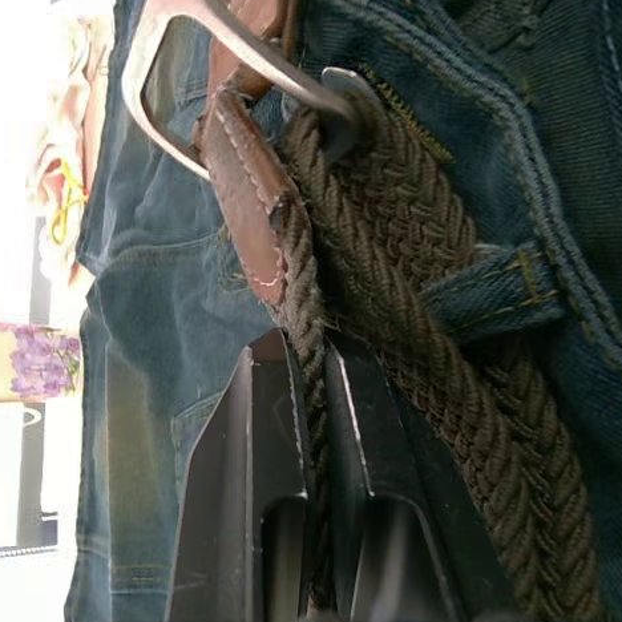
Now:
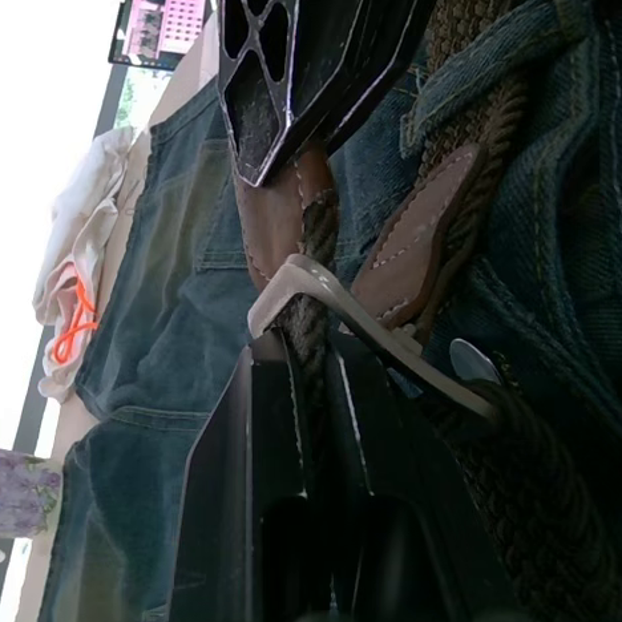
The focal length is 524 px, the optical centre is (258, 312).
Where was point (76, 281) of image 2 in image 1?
[59, 162]
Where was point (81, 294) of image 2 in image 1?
[67, 174]
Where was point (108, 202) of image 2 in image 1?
[77, 77]
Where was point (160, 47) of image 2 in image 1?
out of view
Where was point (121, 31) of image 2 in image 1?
out of view
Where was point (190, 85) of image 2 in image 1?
out of view
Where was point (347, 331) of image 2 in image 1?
on the gripper
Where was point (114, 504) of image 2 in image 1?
[132, 334]
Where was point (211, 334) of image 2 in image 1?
hidden
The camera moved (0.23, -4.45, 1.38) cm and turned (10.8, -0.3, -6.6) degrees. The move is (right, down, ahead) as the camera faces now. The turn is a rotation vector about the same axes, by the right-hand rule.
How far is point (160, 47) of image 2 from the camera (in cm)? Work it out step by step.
Same point in image 1: out of view, so can't triangulate
Estimated depth: about 82.2 cm
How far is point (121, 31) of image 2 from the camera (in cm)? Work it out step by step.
Same point in image 1: out of view, so can't triangulate
Estimated depth: about 82.2 cm
